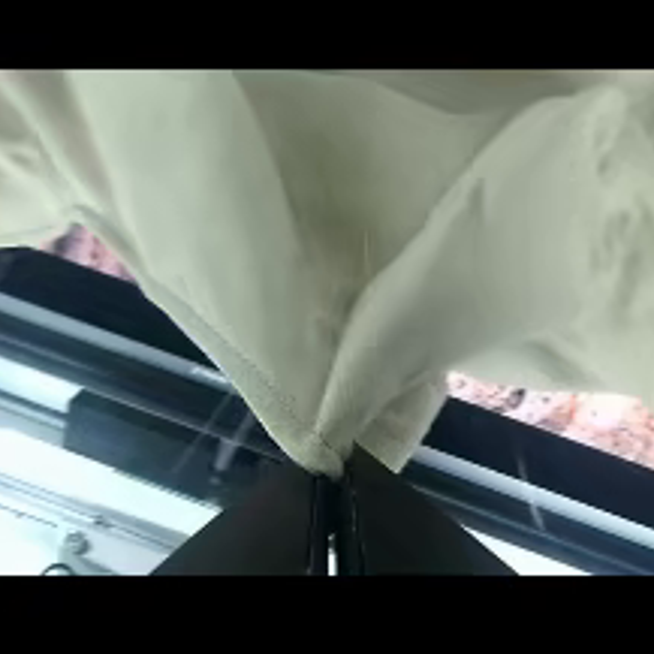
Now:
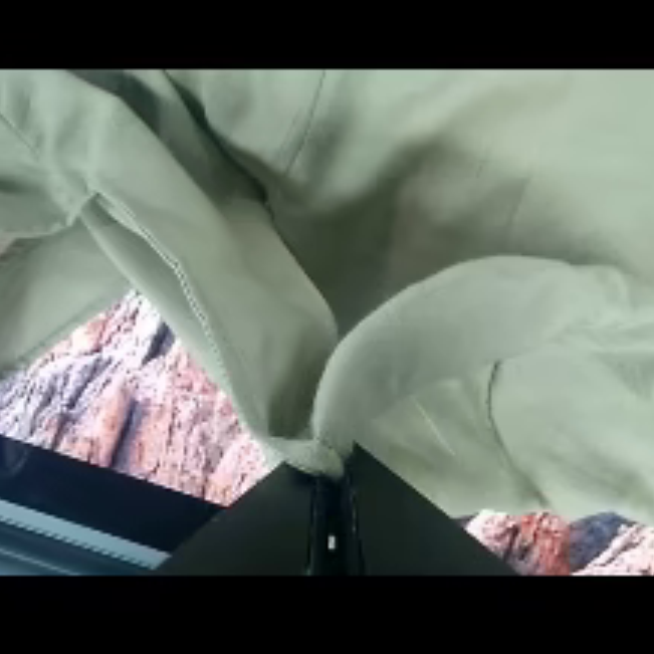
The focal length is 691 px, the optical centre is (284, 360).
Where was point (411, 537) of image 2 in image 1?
on the gripper
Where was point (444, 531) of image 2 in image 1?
on the gripper
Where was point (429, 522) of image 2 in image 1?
on the gripper
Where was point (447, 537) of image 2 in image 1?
on the gripper
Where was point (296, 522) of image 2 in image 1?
on the gripper
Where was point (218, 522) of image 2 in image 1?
on the gripper
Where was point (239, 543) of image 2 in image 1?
on the gripper
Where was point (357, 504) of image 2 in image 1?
on the gripper
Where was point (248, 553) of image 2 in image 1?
on the gripper
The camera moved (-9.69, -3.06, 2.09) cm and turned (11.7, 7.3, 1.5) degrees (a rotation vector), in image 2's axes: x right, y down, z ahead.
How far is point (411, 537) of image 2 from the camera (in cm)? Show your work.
Match in image 1: it moves with the camera, so can't triangulate
Estimated depth ≈ 11.1 cm
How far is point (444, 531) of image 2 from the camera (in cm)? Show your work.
Match in image 1: it moves with the camera, so can't triangulate
Estimated depth ≈ 11.4 cm
